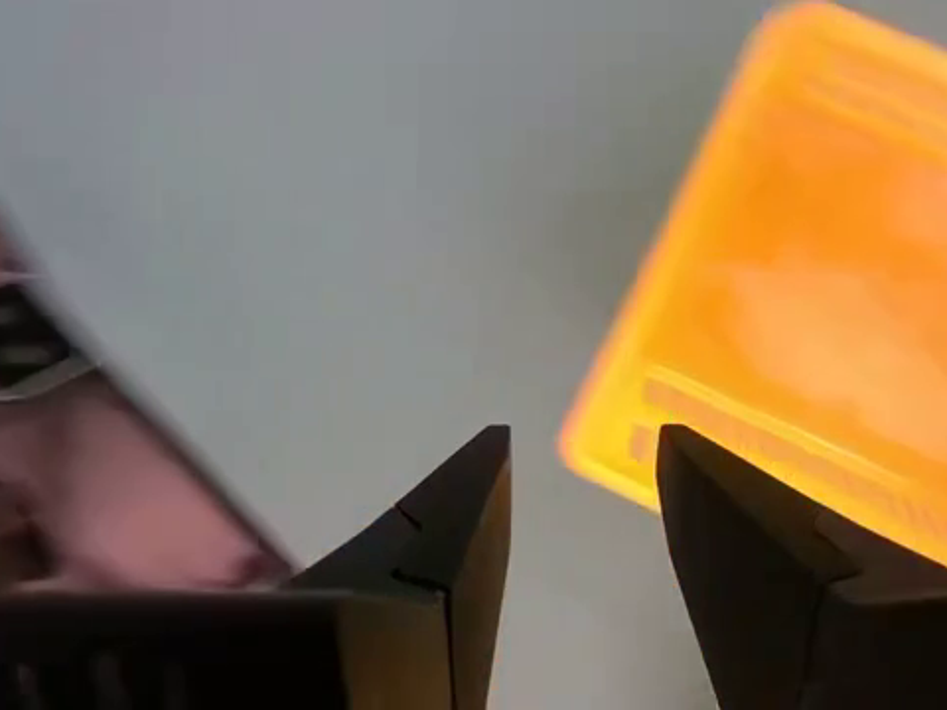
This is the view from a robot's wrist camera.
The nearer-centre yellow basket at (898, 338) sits 12.2 cm from the gripper's fingertips.
